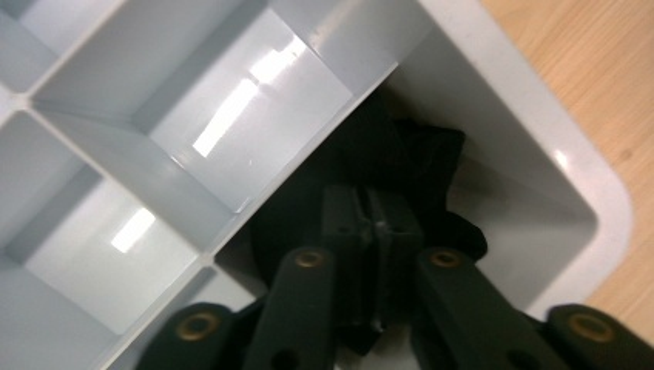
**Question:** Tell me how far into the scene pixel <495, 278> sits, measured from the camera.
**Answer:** roughly 4 inches

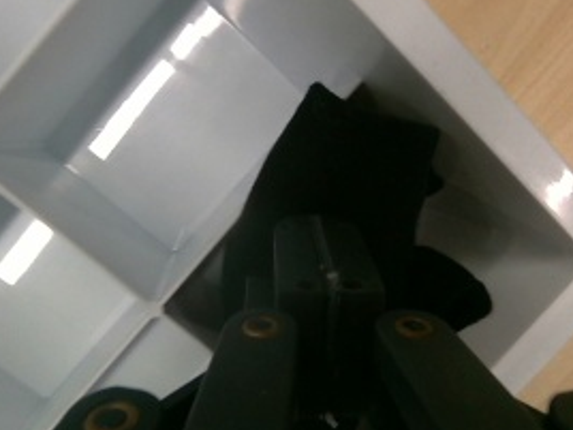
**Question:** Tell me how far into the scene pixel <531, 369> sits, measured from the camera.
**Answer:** roughly 4 inches

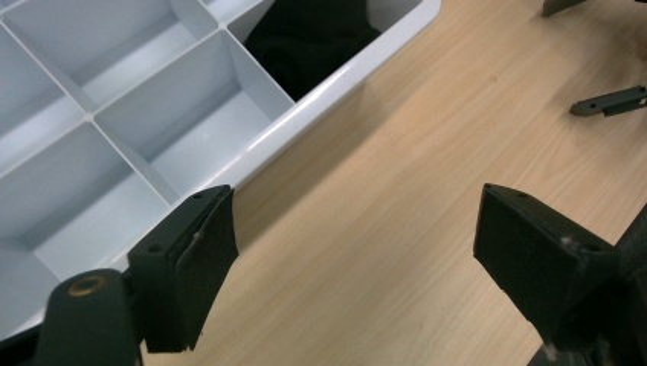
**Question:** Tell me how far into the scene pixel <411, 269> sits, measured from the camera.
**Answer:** roughly 8 inches

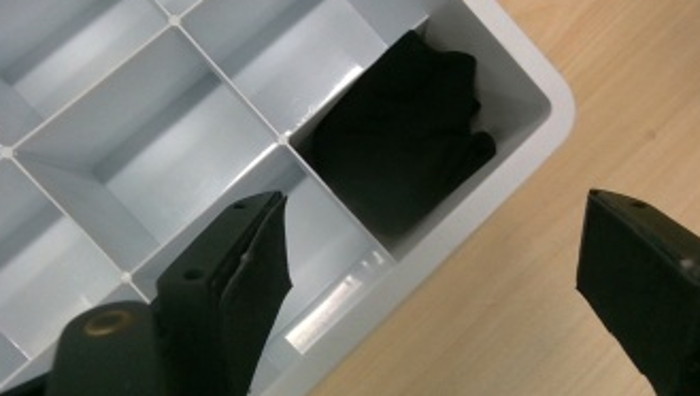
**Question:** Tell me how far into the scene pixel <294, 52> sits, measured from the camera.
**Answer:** roughly 9 inches

